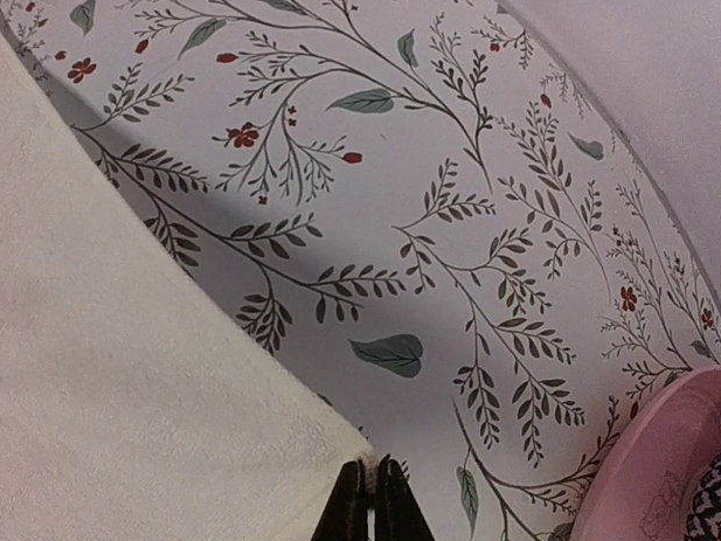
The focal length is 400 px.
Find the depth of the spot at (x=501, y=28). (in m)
I'd say 0.205 metres.
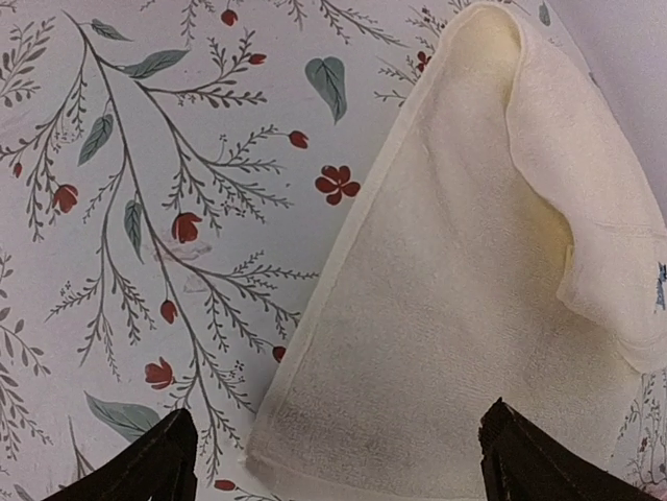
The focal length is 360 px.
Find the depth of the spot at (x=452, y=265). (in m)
I'd say 0.145 metres.
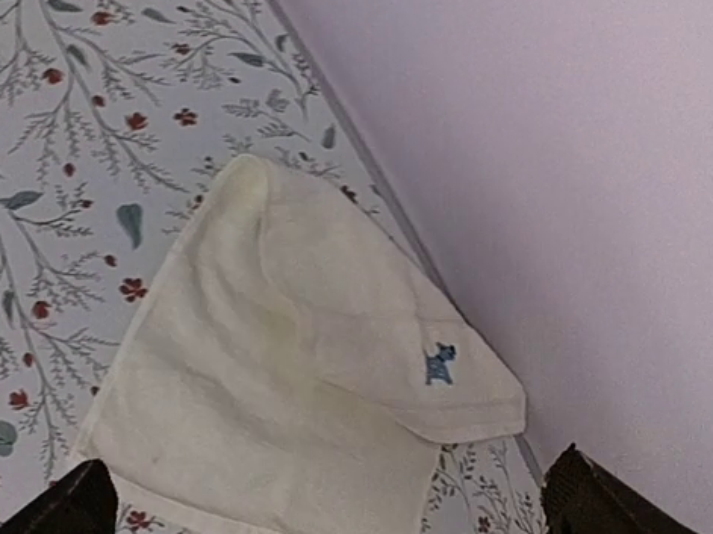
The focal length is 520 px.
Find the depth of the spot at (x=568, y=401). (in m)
I'd say 0.418 metres.
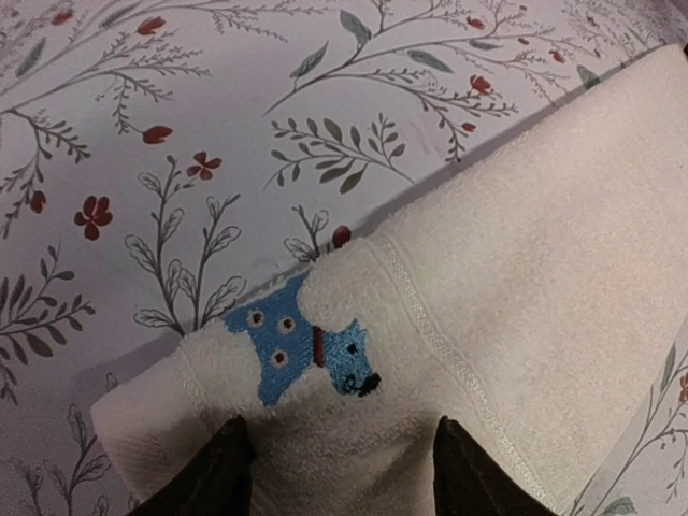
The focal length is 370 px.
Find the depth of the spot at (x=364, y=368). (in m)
I'd say 0.101 metres.
